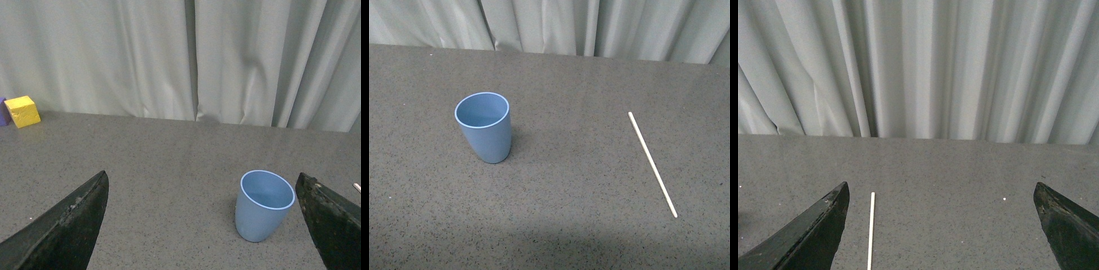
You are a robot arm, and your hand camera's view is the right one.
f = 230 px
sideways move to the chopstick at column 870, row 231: Left by 0.095 m.
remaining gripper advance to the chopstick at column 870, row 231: 0.189 m.
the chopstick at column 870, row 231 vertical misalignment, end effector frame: Down by 0.279 m.
